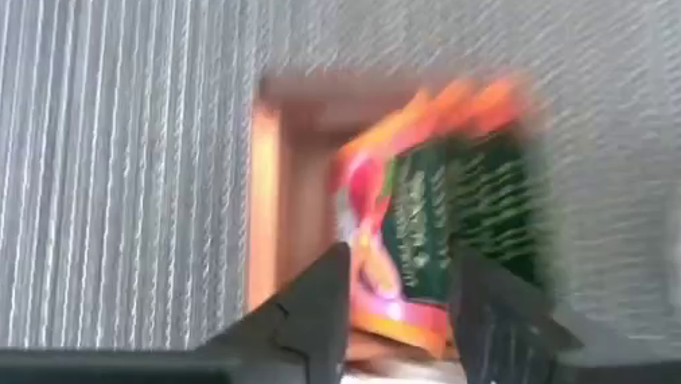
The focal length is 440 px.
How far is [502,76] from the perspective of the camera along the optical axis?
184mm

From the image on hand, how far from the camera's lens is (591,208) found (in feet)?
0.572

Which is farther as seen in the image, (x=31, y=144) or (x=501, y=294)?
(x=31, y=144)

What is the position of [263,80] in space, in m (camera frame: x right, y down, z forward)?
(-0.032, -0.047, 0.187)

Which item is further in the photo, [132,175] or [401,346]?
[132,175]

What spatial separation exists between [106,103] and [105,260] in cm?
6.6

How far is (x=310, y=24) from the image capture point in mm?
191

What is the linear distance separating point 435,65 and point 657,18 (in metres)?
0.101

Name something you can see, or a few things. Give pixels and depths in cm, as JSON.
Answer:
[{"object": "orange-and-green tea sachet", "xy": [434, 228], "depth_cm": 12.3}]

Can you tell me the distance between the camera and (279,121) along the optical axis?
0.134 metres

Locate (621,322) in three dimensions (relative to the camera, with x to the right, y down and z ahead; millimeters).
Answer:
(112, 52, 167)

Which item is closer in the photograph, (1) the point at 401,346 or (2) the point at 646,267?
(1) the point at 401,346

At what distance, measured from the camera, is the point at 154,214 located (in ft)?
0.589

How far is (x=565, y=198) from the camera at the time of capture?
175mm

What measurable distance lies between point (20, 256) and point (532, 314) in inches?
7.60

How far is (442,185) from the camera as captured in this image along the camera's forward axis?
124 mm

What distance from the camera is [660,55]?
0.183 meters
